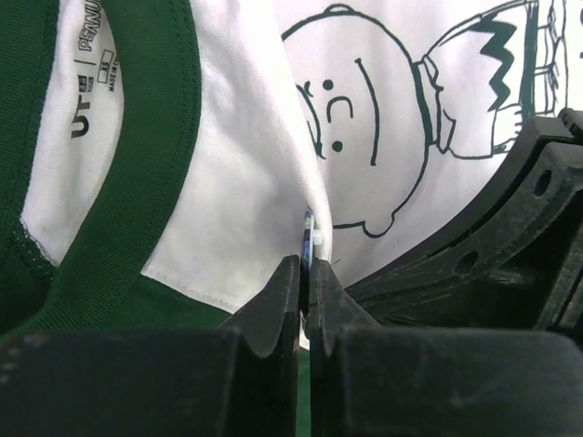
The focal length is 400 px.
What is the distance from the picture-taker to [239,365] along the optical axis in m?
0.041

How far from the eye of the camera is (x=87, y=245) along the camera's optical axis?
0.141m

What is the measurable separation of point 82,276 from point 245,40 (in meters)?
0.100

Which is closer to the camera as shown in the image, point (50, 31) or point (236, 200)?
point (50, 31)

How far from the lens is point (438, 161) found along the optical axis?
0.197m

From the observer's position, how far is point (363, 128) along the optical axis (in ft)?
0.605

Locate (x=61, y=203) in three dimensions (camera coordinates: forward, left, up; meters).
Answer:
(0.139, 0.077, 0.005)

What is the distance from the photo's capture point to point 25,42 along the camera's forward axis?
0.125 metres

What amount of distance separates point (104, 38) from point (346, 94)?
9.7 cm

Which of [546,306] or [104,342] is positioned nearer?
[104,342]

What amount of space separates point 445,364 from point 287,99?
13.2 cm

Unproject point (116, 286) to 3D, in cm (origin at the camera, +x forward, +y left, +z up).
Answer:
(14.3, 6.1, -2.4)

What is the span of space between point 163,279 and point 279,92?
0.272 feet

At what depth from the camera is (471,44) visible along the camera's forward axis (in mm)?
196

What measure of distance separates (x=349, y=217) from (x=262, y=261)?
47 mm

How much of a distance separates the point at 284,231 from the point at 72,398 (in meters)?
0.133

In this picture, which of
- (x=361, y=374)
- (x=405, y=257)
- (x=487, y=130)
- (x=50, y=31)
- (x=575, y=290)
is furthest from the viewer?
(x=487, y=130)

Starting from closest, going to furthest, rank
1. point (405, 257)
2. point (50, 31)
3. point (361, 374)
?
1. point (361, 374)
2. point (50, 31)
3. point (405, 257)

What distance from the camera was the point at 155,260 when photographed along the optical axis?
15.4 centimetres

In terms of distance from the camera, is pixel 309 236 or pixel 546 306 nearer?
pixel 546 306

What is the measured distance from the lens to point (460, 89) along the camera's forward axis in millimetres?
197

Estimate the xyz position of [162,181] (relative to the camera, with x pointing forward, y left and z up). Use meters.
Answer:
(0.147, 0.046, 0.013)

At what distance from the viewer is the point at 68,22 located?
130 millimetres
